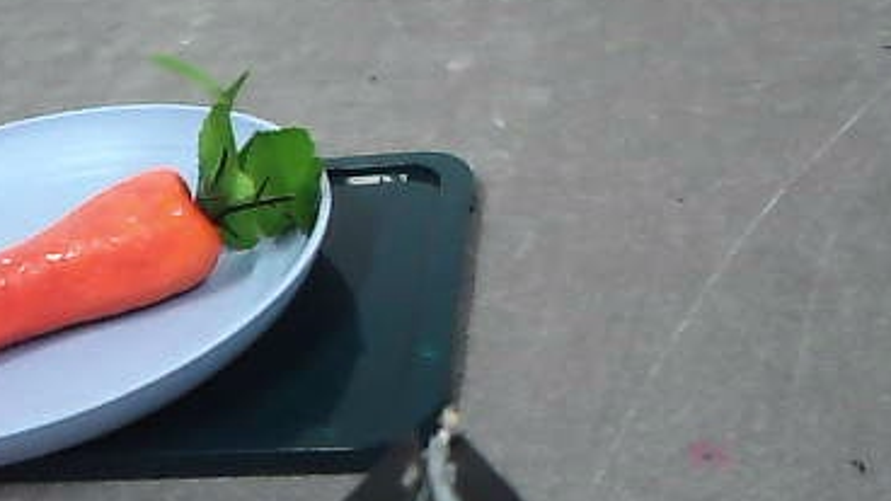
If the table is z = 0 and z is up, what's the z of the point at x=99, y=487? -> 0.0 centimeters.
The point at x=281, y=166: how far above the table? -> 4.2 centimeters.
